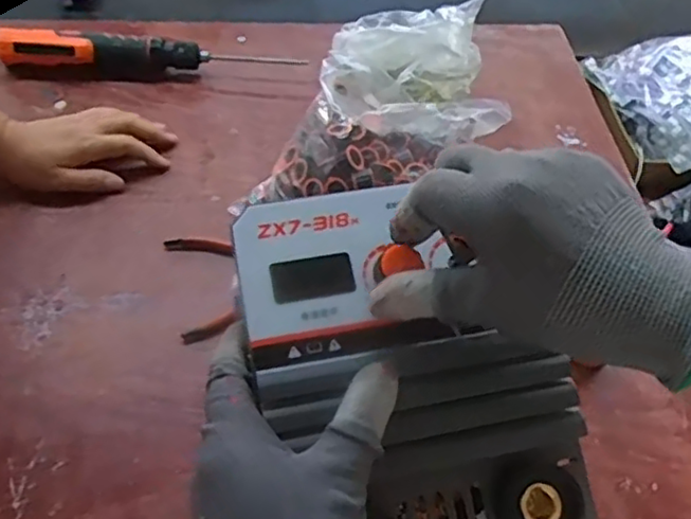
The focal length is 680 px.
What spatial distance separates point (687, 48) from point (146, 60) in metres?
0.693

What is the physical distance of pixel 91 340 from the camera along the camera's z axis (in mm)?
590

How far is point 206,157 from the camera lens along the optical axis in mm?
737

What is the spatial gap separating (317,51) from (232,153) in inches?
7.06

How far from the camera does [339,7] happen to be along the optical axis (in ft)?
3.308

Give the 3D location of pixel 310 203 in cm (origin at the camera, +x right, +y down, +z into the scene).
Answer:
(-1.7, -2.8, 33.9)

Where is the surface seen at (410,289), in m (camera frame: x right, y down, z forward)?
(0.028, 0.013, 0.294)

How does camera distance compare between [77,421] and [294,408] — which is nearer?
[294,408]

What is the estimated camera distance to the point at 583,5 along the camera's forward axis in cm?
102.8

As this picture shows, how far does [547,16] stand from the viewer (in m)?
1.010

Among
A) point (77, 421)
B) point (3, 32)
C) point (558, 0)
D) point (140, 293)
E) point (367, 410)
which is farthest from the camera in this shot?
point (558, 0)

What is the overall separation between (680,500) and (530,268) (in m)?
0.395

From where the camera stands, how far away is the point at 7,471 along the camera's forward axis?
0.522m

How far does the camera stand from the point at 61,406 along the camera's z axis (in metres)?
0.554

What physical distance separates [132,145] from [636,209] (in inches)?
21.49

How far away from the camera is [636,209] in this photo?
0.275 metres

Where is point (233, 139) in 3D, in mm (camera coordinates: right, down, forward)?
(-124, -133, 758)

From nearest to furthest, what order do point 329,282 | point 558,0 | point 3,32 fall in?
point 329,282, point 3,32, point 558,0

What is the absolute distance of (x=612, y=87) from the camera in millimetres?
907

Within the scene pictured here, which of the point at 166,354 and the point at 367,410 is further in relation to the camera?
the point at 166,354

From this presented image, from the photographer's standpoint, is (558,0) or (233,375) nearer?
(233,375)

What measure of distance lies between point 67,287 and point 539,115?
557 mm

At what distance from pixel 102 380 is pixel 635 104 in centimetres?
72.3
